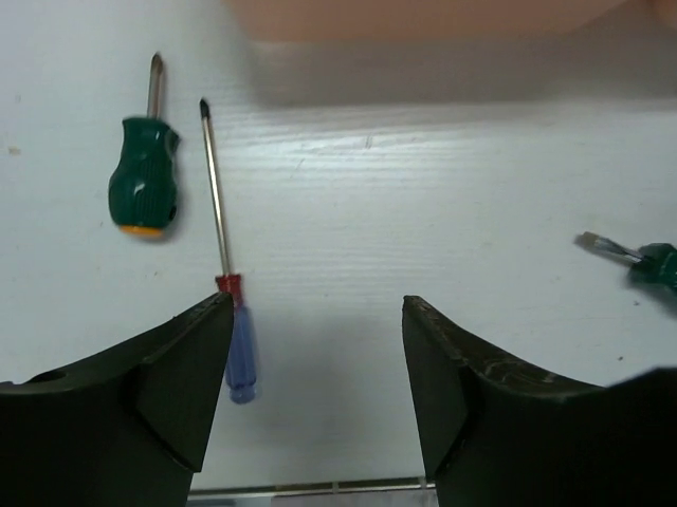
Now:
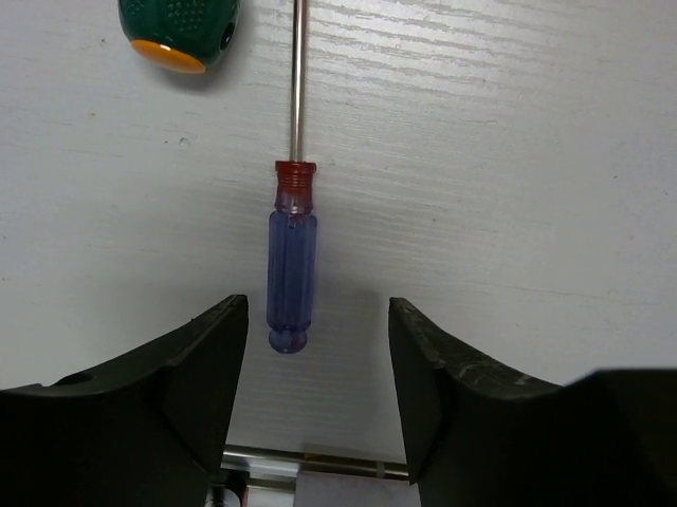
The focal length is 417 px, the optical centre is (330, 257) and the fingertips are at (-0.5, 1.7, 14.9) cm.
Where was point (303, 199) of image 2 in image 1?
[236, 298]
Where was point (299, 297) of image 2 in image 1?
[244, 362]
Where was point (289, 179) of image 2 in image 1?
[225, 286]
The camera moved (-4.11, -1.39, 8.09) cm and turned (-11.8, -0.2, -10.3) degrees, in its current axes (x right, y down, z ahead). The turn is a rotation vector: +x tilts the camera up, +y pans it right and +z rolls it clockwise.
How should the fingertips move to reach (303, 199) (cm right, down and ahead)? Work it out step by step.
In image 1: (236, 298)
Lens distortion: small
Corrected for the turn = (236, 298) rotated by (11.8, 0.2, 10.3) degrees = (239, 195)
Parallax in x = 239 - 303 = -64 px
Pixels from centre = 239 - 330 = -91 px
Depth = (focal length * move right - pixels from centre * move ahead) / parallax = (417 * (-4.11) - (-91) * 8.09) / (-64) = (-1713.87 - (-736.19)) / (-64) = -977.68 / (-64) = 15.3 cm
Right of the camera = (x - centre x) * depth / focal length = (303 - 330) * 15.3 / 417 = -1.0 cm
Down from the camera = (y - centre y) * depth / focal length = (199 - 257) * 15.3 / 417 = -2.1 cm
From the fingertips = (right, down, depth) - fingertips = (-1.0, -2.1, 15.3) - (-0.5, 1.7, 14.9) = (-0.5, -3.8, 0.4) cm
Between the fingers? no
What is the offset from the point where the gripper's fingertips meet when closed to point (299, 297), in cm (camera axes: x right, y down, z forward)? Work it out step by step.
In image 1: (244, 362)
Lens distortion: small
Corrected for the turn = (244, 362) rotated by (11.8, 0.2, 10.3) degrees = (238, 258)
Parallax in x = 238 - 299 = -61 px
Pixels from centre = 238 - 330 = -92 px
Depth = (focal length * move right - pixels from centre * move ahead) / parallax = (417 * (-4.11) - (-92) * 8.09) / (-61) = (-1713.87 - (-744.28)) / (-61) = -969.59 / (-61) = 15.9 cm
Right of the camera = (x - centre x) * depth / focal length = (299 - 330) * 15.9 / 417 = -1.2 cm
Down from the camera = (y - centre y) * depth / focal length = (297 - 257) * 15.9 / 417 = 1.5 cm
From the fingertips = (right, down, depth) - fingertips = (-1.2, 1.5, 15.9) - (-0.5, 1.7, 14.9) = (-0.7, -0.2, 1.0) cm
Between the fingers? maybe
